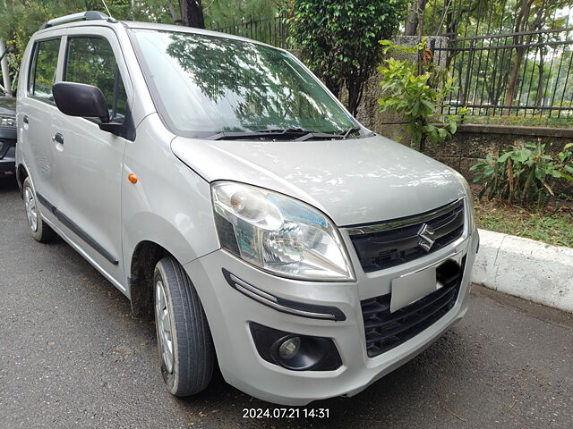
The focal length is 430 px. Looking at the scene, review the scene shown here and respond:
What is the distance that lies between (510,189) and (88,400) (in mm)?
3688

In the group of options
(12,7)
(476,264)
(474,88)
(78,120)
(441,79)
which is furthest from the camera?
(12,7)

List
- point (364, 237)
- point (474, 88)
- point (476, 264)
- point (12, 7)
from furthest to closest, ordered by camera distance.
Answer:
point (12, 7)
point (474, 88)
point (476, 264)
point (364, 237)

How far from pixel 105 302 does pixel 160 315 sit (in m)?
1.05

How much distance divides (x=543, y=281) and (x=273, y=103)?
7.42ft

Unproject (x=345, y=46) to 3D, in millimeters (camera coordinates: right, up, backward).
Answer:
(645, 1856, -4684)

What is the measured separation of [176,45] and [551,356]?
2.82 m

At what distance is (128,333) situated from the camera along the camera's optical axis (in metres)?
2.54

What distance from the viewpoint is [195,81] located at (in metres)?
2.26

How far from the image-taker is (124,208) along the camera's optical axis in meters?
2.11

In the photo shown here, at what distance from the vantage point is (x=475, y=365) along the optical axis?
2.36 m

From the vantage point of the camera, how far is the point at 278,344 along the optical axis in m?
1.53

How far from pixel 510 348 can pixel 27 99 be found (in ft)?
13.4

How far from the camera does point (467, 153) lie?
16.6 feet

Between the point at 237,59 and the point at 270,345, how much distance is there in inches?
71.7

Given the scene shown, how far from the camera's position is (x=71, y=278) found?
3.23m

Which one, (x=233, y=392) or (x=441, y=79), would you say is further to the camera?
(x=441, y=79)

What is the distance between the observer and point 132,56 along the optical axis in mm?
2223

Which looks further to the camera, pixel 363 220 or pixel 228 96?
pixel 228 96

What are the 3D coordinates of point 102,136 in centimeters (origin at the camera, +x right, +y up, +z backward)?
(-100, 43, -231)

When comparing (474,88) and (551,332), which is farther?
(474,88)

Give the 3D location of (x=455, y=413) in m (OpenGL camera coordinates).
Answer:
(0.79, -0.93, -1.99)

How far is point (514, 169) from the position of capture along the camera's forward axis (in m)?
3.92
